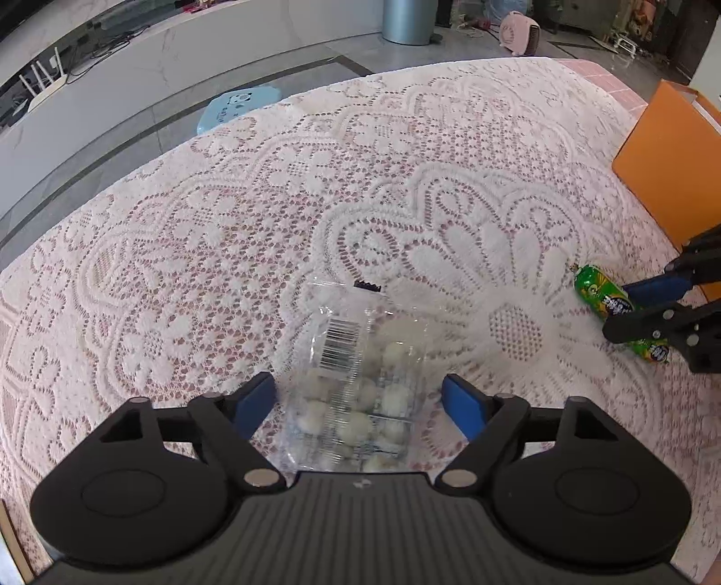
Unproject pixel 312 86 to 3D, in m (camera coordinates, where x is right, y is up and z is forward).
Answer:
(-0.170, 0.761, 0.997)

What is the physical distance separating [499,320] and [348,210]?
0.11 meters

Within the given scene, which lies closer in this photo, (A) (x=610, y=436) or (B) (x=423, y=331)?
(A) (x=610, y=436)

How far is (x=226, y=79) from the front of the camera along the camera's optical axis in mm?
1051

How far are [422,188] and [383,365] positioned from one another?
0.416 feet

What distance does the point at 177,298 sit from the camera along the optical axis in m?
0.18

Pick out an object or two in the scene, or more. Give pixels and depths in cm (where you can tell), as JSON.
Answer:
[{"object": "orange box", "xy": [666, 171]}, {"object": "lace-covered table", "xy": [225, 234]}, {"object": "pink heater", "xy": [517, 32]}, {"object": "light blue stool", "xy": [238, 105], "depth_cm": 69.2}, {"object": "grey bin", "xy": [408, 20], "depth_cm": 107.3}]

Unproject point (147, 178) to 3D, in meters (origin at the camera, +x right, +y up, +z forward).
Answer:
(-0.175, 0.101, 0.221)

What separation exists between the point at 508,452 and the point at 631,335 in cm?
13.1

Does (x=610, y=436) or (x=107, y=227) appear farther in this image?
(x=107, y=227)

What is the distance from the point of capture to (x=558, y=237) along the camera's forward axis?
201 millimetres

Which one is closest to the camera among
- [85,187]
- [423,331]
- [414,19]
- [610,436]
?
[610,436]

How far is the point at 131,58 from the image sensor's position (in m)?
0.76

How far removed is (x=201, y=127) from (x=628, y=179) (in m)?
0.82

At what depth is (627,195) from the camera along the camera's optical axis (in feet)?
0.75

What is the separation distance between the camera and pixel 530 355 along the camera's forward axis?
0.539 ft

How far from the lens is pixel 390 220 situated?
0.20 m

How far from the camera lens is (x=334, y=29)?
1133 millimetres
